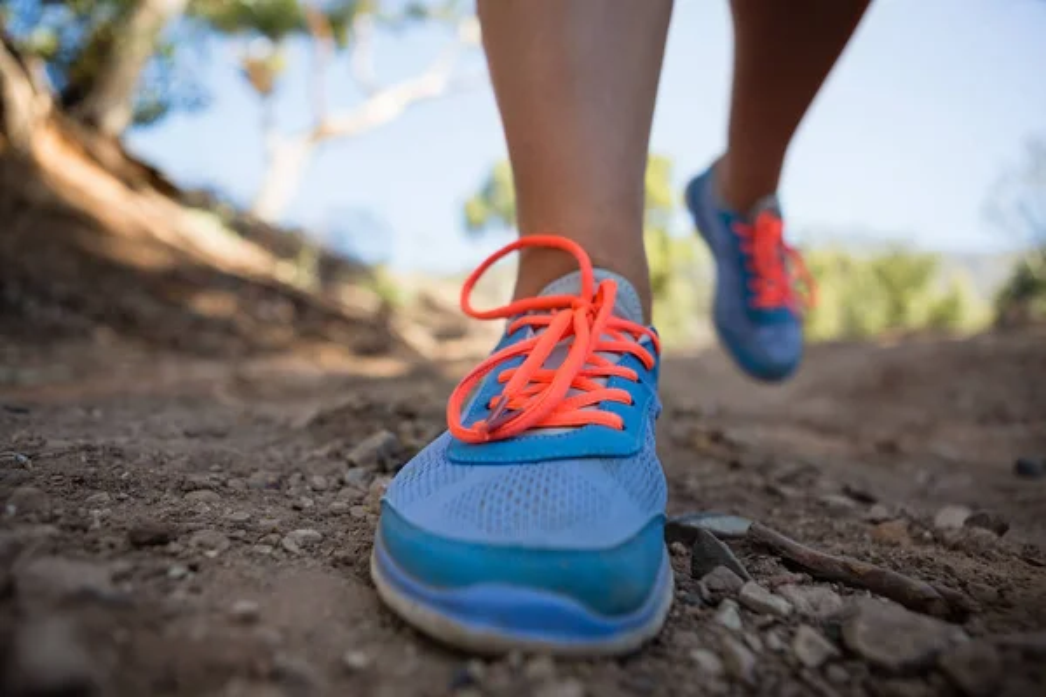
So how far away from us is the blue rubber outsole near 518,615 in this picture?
Somewhere near 26.6 cm.

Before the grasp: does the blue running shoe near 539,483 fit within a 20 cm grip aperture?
yes

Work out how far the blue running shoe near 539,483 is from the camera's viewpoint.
The depth is 30.1 cm.

